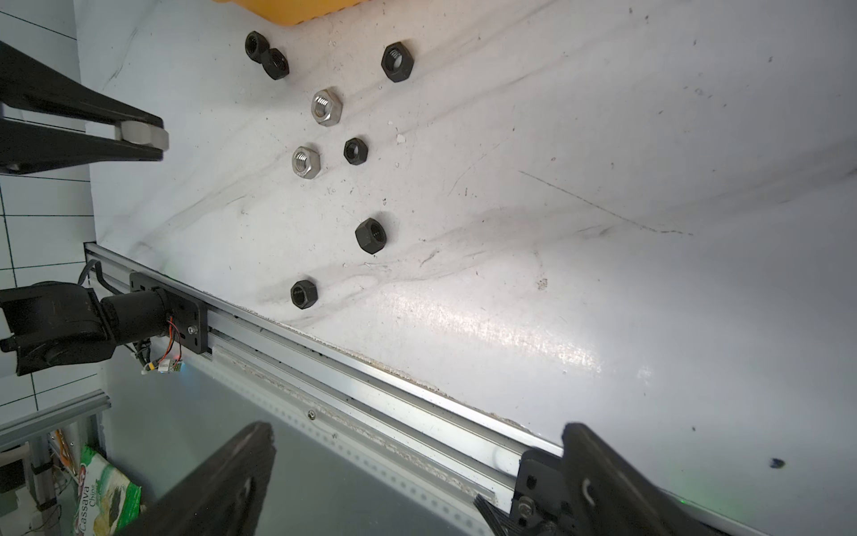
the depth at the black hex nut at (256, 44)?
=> about 28.9 cm
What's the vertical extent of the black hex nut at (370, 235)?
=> about 2.3 cm
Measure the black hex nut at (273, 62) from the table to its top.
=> about 1.9 cm
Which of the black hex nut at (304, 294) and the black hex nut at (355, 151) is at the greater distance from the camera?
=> the black hex nut at (304, 294)
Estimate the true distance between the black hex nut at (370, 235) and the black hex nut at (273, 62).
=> about 17.8 cm
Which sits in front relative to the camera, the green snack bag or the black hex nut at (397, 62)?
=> the black hex nut
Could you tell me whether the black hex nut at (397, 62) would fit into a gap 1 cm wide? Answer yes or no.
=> no
